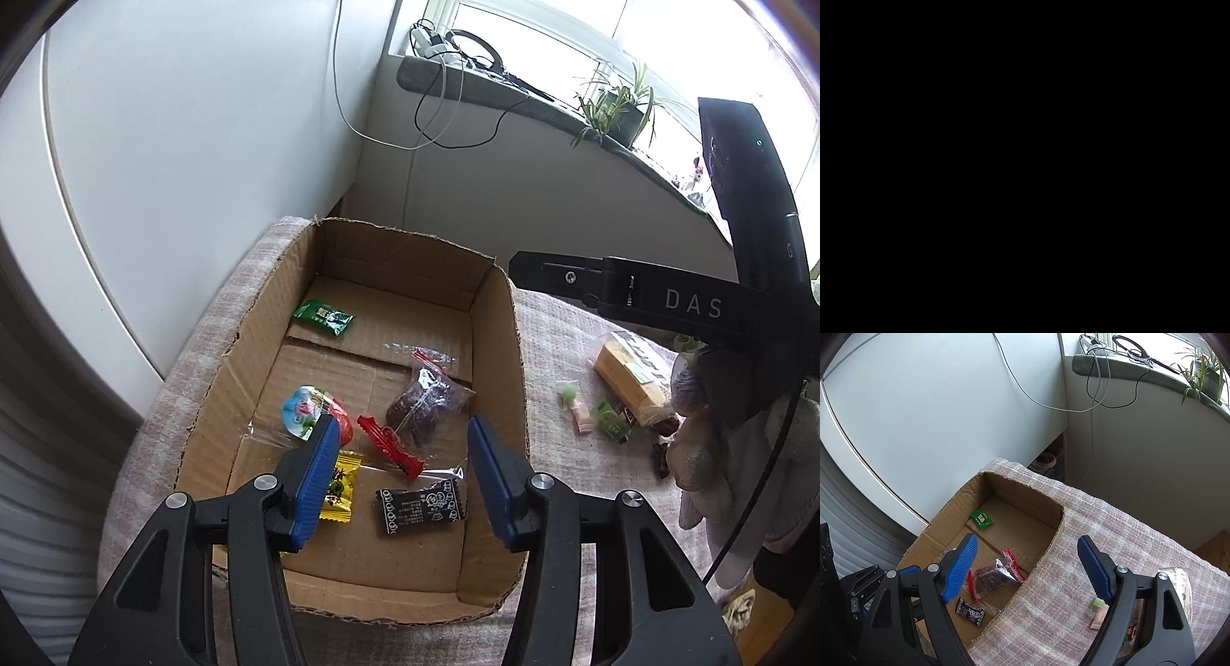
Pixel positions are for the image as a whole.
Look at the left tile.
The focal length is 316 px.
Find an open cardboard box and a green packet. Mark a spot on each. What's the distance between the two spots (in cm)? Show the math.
Open cardboard box: pixel (500, 328), depth ≈ 23.1 cm
Green packet: pixel (323, 316), depth ≈ 24.2 cm
Gap across the image ≈ 13.6 cm
Depth gap = 24.2 - 23.1 = 1.1 cm
Straight-line distance = √(gap across the image² + depth gap²) = √(13.6² + 1.1²) = 13.6 cm
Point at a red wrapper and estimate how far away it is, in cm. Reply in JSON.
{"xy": [390, 447], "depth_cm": 19.0}
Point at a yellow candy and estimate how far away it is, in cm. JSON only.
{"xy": [340, 487], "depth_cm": 16.5}
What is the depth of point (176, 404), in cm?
18.3
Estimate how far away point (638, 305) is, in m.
0.081
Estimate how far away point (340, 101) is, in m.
0.373
